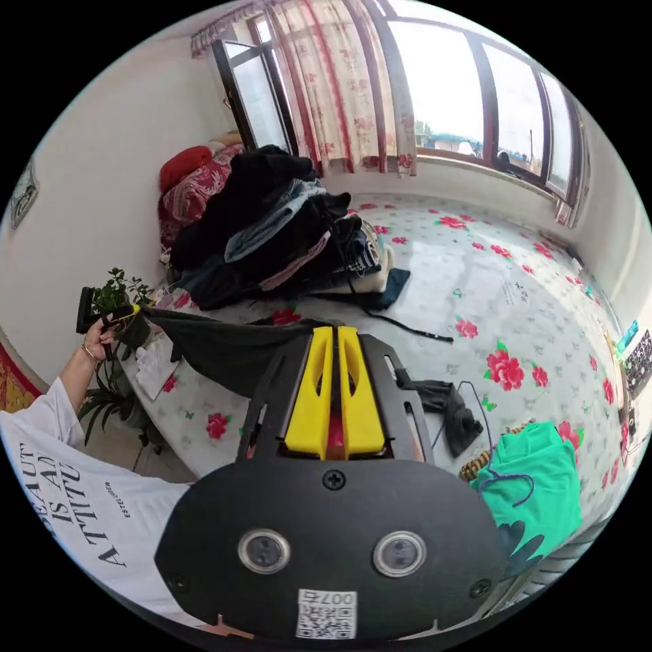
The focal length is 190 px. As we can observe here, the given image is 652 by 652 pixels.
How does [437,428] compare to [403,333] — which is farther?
[403,333]

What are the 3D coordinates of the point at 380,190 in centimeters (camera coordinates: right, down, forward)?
(40.7, -107.3, 117.3)

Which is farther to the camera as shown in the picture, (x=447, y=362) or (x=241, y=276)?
(x=241, y=276)

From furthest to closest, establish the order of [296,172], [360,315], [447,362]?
[360,315] > [447,362] > [296,172]

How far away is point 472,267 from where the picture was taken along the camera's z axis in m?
0.661

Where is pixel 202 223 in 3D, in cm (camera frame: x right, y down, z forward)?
(-38.7, -33.7, 45.5)

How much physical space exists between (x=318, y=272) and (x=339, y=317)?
0.165 meters

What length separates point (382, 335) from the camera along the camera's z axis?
0.552 m

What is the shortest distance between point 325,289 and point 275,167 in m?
0.391

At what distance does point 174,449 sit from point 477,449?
0.854 m

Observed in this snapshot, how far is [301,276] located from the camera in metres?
0.552

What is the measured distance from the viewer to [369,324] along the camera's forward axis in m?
0.582

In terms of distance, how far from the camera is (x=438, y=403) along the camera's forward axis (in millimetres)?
390

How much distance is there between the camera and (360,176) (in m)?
1.112

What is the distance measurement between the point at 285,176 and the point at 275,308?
17.83 inches

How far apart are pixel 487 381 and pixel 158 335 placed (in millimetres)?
1354

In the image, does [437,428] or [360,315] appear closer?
[437,428]

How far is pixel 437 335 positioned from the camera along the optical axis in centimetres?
51.7

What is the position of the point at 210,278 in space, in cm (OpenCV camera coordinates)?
(-43.3, -19.9, 61.6)

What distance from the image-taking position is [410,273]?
2.200ft

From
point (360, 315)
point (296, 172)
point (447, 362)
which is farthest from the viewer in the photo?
point (360, 315)

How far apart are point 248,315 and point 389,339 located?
524 millimetres

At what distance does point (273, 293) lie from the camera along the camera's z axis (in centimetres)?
71.7
